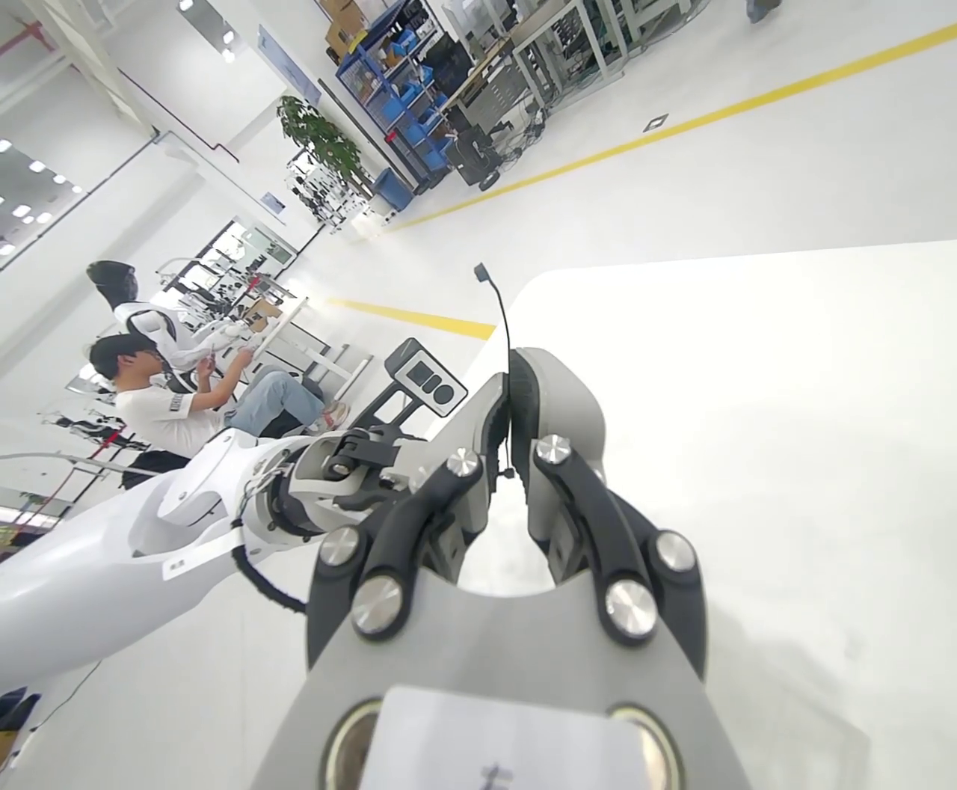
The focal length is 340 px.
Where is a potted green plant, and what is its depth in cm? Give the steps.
Position in the image: (307, 127)
Edge pixels: (314, 157), (337, 127)
Span in the image = sqrt((337 - 314)^2 + (157 - 127)^2) = 38 px
Real span ≈ 51.4 cm
Distance from the camera = focal length * real span / span in the image = 340 * 51.4 / 38 = 459.9 cm
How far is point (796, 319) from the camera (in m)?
0.293
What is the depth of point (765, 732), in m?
0.180
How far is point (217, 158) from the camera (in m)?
4.974
